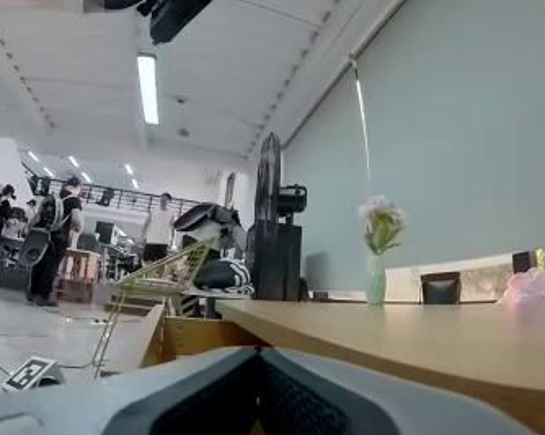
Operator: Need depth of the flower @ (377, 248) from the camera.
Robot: 23.5 in
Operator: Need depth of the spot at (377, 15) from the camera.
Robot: 61.1 in
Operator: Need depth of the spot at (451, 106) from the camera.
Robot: 41.6 in
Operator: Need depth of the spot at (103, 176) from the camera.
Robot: 190.3 in
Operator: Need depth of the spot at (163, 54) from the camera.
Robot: 89.5 in
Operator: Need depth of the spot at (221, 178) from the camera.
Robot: 198.8 in
